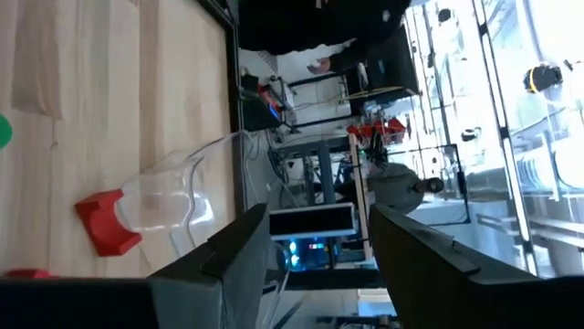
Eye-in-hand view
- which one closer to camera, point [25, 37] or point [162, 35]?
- point [25, 37]
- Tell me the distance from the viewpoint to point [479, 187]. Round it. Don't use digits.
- three hundred eighty-eight centimetres
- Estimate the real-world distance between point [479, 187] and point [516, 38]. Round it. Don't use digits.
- one hundred eighty-four centimetres
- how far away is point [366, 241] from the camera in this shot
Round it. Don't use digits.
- two hundred seventy centimetres
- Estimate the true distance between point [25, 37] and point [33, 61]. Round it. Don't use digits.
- two centimetres
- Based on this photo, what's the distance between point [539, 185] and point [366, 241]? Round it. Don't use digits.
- two hundred sixteen centimetres
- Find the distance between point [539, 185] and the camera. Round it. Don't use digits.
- three hundred twenty-three centimetres
